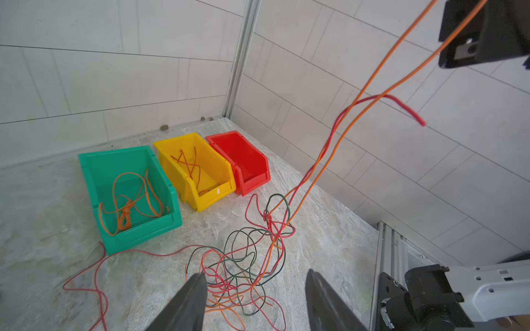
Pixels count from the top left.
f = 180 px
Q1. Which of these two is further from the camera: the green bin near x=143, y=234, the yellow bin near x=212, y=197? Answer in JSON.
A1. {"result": "yellow bin"}

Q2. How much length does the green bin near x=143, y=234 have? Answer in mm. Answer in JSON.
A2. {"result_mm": 181}

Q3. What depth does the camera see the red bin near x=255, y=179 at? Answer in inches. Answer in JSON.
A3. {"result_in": 19.8}

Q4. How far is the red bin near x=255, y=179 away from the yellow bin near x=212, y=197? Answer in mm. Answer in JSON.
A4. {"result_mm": 134}

